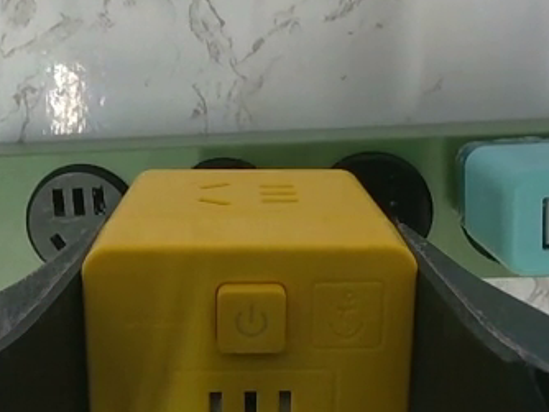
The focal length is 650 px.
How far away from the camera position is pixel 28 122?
22.4cm

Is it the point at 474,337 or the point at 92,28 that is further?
the point at 92,28

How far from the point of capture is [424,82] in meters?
0.216

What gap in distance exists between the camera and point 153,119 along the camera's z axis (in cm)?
22.2

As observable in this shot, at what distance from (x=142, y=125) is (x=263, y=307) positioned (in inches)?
5.15

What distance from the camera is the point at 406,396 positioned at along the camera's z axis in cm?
11.4

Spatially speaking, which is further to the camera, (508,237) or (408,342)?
(508,237)

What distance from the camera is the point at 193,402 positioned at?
0.111 m

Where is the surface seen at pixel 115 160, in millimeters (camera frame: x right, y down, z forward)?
(-49, -14, 197)

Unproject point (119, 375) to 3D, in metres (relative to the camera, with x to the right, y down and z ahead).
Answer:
(-0.026, 0.028, 0.109)

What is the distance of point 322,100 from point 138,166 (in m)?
0.067

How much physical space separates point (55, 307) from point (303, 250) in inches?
1.60

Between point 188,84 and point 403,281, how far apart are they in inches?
5.17

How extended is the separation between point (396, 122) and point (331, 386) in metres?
0.127

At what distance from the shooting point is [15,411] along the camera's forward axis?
8.6 cm

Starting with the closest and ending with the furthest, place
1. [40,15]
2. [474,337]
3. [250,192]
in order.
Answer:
[474,337] → [250,192] → [40,15]

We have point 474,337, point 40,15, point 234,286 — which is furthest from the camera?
point 40,15

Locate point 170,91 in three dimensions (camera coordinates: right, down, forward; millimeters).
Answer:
(-36, -40, 219)

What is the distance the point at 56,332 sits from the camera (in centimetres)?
10.2

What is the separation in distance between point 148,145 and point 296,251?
10.5 cm

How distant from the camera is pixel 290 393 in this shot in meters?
0.112

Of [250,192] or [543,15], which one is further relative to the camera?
[543,15]

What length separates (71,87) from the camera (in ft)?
0.723
